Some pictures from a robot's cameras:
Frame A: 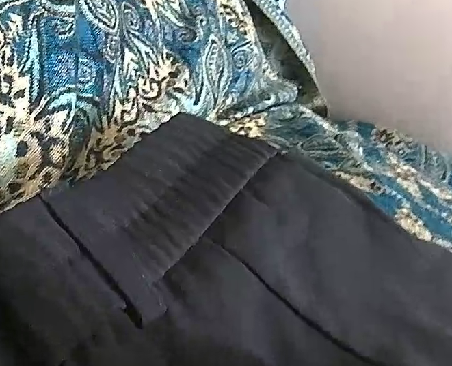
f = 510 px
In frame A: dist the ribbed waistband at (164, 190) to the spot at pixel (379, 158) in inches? About 11.3 inches
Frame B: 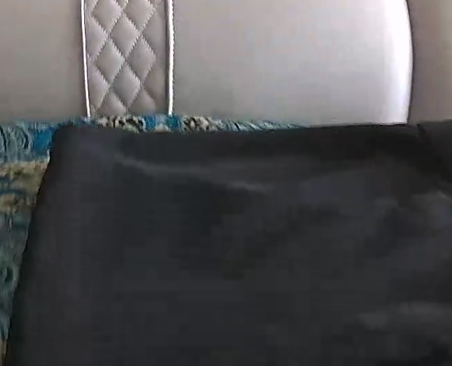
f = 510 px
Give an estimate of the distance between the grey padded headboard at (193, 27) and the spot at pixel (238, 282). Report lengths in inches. About 13.1 inches
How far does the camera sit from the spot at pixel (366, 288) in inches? About 8.9 inches
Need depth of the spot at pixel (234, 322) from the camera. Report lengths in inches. About 7.9 inches
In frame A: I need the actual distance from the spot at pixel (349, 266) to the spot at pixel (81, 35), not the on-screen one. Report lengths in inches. About 6.2 inches
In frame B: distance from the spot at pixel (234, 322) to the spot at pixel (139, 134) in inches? About 7.4 inches
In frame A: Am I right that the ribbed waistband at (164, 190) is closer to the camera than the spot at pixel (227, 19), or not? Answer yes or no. Yes
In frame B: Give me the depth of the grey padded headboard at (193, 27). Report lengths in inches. About 19.3 inches
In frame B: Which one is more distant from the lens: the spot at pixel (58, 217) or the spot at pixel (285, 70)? The spot at pixel (285, 70)
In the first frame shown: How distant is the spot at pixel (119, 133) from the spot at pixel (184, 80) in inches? About 3.0 inches
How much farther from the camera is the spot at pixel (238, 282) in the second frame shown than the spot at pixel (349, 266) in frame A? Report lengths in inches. 1.4 inches
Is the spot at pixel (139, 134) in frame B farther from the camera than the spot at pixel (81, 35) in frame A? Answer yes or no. Yes
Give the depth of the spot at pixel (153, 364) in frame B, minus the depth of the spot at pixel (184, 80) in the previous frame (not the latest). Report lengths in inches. -5.5 inches
